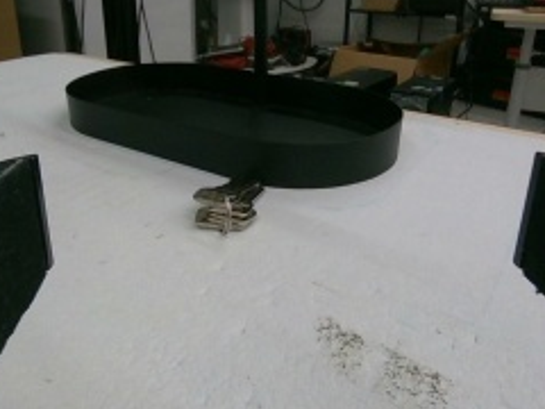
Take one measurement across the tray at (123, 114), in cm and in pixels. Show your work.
Physical size ~ 25.3 cm
Opposite edges: (69, 101), (395, 147)
Apparent size = sqrt((395 - 69)**2 + (147 - 101)**2) = 329 px
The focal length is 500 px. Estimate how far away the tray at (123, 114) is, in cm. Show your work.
Depth = focal length * physical size / apparent size = 500 * 25.3 / 329 = 38.4 cm
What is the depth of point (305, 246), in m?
0.25
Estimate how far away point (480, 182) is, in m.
0.31
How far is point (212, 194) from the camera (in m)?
0.27
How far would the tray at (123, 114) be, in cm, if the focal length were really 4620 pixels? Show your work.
Depth = focal length * physical size / apparent size = 4620 * 25.3 / 329 = 355.3 cm
